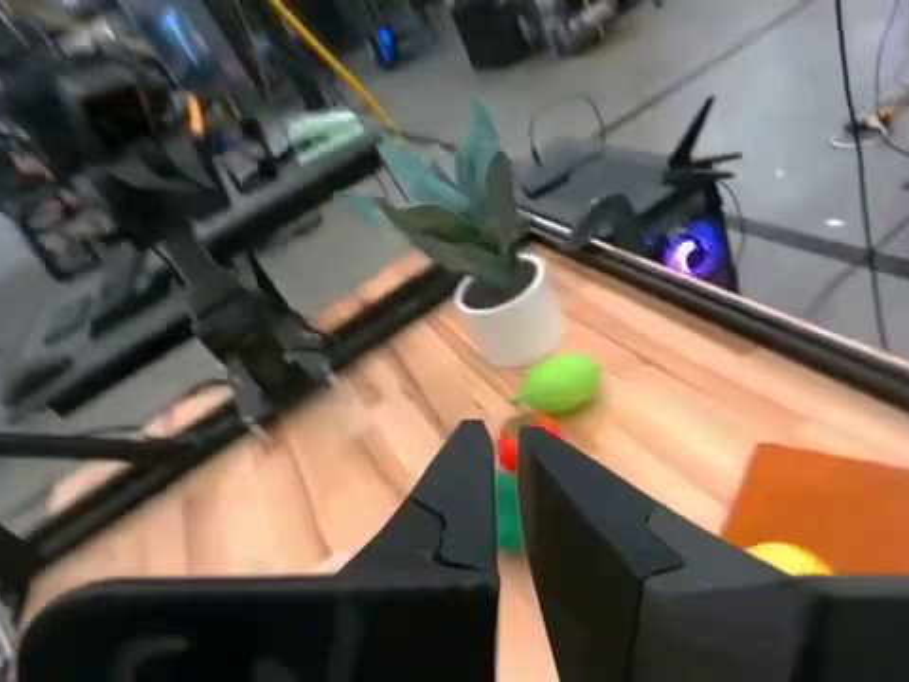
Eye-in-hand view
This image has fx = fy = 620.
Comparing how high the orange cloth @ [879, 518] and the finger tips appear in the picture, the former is lower.
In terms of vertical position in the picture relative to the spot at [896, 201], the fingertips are further down.
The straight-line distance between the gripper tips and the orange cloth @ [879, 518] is 13.9 inches.
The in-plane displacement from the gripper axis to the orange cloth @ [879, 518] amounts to 9.6 inches to the right and 6.2 inches down.
